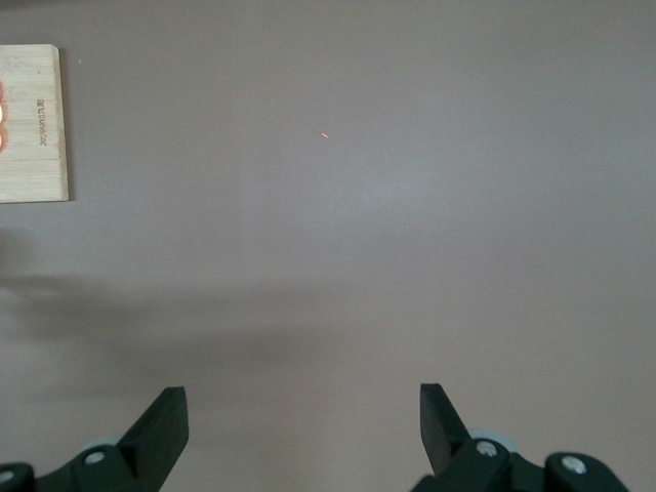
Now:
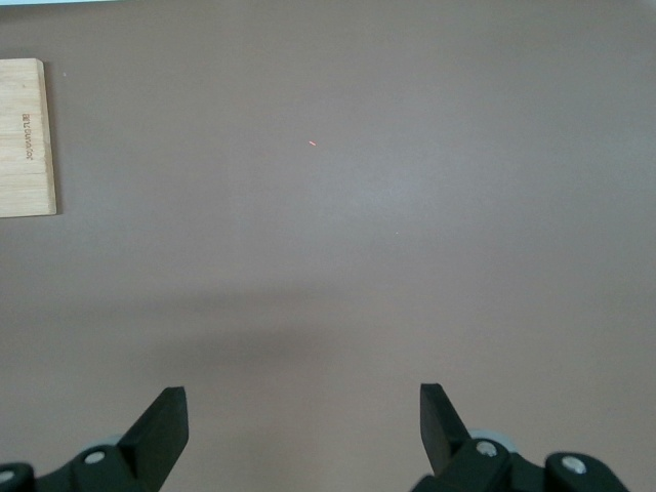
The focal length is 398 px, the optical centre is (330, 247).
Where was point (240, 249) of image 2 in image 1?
[250, 239]
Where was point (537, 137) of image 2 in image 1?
[549, 135]
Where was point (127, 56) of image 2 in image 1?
[142, 45]
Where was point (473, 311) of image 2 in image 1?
[480, 306]
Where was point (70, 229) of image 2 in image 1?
[81, 215]
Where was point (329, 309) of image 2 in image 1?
[338, 301]
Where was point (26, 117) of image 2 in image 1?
[40, 103]
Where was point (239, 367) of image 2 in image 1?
[246, 357]
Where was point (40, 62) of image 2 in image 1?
[56, 48]
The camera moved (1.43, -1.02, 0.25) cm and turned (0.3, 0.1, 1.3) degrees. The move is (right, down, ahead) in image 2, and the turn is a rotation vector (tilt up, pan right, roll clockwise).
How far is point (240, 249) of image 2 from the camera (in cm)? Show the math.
In image 1: (250, 239)
Lens distortion: small
Corrected for the turn = (250, 239) rotated by (-0.3, -0.1, -1.3) degrees = (249, 243)
Shift in x = 249 − 240 = 9 px, too small to triangulate
Estimated depth ≈ 64.7 cm
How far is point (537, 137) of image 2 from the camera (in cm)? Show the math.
In image 1: (549, 135)
Lens distortion: small
Corrected for the turn = (549, 135) rotated by (-0.3, -0.1, -1.3) degrees = (545, 132)
Shift in x = 545 − 537 = 8 px, too small to triangulate
Estimated depth ≈ 64.1 cm
